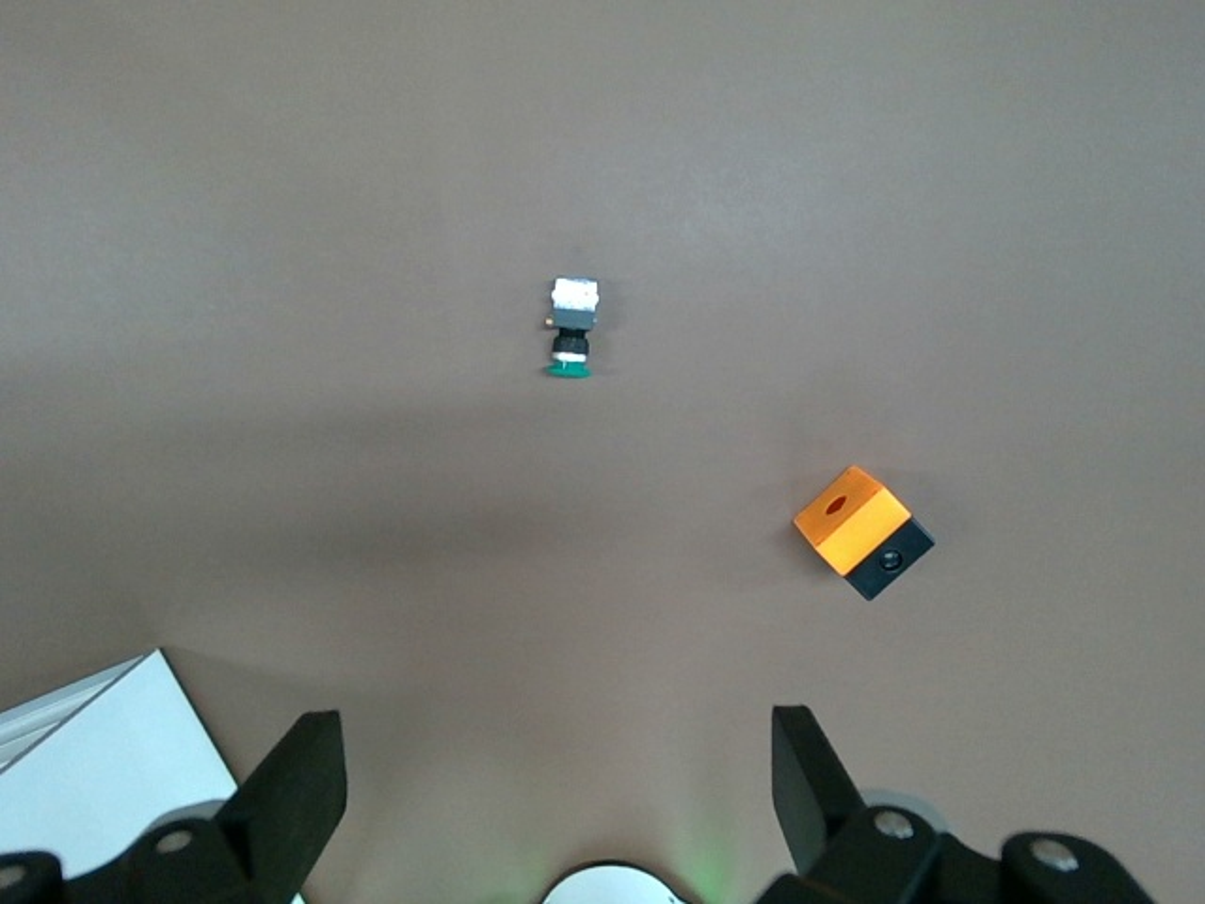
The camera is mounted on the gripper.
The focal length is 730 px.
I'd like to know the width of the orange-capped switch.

~4 inches.

